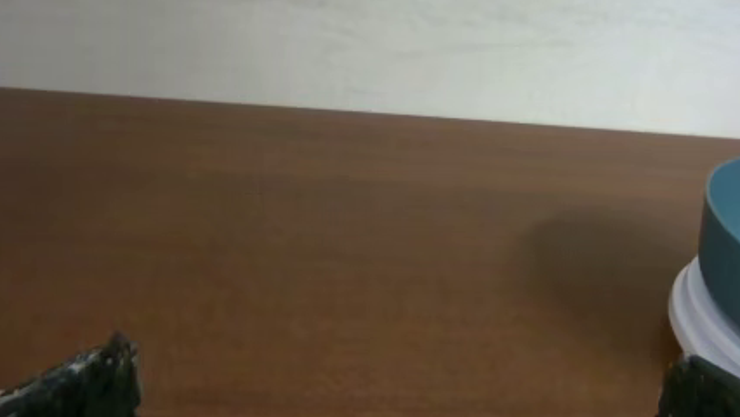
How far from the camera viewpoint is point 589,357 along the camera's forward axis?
332mm

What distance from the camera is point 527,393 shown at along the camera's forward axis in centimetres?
30.9

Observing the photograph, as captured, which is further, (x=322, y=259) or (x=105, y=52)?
(x=105, y=52)

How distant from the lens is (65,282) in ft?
1.231

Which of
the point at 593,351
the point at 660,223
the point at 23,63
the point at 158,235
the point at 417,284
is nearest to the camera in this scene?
the point at 593,351

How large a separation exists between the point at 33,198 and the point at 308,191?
21.2 centimetres

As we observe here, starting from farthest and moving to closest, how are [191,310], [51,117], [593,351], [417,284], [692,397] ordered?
[51,117] → [417,284] → [191,310] → [593,351] → [692,397]

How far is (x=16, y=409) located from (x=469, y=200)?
1.394ft

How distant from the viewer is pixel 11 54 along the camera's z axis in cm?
62.3

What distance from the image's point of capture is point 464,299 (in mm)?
372

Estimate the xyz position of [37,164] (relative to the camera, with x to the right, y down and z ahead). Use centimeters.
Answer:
(-28.5, -3.9, 50.1)

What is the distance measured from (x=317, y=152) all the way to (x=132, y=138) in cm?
17.6

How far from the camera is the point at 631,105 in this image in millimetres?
601

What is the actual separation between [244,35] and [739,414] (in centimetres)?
58.7

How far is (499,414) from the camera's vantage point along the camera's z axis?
0.298 m

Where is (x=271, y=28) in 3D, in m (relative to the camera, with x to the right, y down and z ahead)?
(-0.101, -0.187, 0.586)

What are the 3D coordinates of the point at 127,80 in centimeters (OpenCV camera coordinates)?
(-26.4, -14.0, 62.9)

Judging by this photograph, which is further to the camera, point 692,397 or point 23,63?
point 23,63

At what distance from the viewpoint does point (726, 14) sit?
0.542m

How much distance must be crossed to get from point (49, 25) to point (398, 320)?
0.504 meters

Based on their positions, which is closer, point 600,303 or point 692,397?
point 692,397

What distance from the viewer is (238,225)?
17.15 inches

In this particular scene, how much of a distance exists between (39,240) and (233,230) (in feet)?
0.432
